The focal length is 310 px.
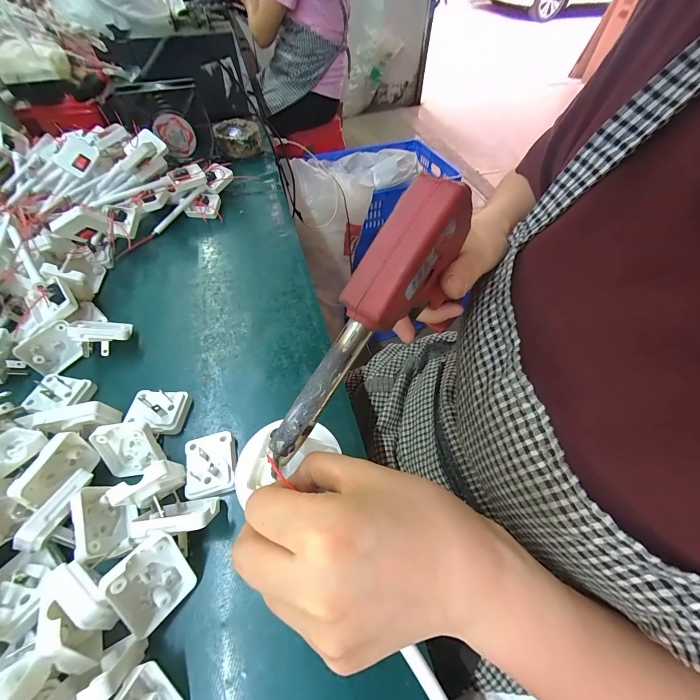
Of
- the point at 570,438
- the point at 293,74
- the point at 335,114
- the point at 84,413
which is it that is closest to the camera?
the point at 570,438

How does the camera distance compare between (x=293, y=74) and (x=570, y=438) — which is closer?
(x=570, y=438)

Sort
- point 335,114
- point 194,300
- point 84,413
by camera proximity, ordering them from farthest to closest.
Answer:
point 335,114
point 194,300
point 84,413

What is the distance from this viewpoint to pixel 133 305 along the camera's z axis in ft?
1.18

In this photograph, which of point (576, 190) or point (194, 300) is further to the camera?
point (194, 300)

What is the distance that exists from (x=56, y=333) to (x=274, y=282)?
0.22 metres

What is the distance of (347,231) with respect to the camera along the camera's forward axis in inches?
37.61

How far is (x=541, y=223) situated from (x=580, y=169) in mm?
32

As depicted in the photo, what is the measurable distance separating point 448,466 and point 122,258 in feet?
1.54

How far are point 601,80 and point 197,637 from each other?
44.3cm

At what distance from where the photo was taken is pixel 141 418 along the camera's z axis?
0.27 meters

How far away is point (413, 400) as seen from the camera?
373 mm

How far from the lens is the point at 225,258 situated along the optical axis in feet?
1.36

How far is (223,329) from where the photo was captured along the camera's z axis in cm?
34.6

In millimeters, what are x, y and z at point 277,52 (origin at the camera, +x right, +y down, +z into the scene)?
(-282, -1153, 1209)

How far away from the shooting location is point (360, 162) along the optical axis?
4.472ft

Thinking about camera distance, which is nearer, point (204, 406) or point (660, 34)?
point (660, 34)

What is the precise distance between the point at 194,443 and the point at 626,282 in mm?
308

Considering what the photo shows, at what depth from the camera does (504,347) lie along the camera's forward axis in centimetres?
18.8

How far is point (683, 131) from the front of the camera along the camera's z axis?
145 mm

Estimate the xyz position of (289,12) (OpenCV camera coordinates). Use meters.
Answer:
(-0.220, -1.219, 1.125)

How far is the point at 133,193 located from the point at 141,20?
113.0 cm

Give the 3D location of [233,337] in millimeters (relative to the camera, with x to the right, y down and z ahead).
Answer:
(-127, -14, 339)
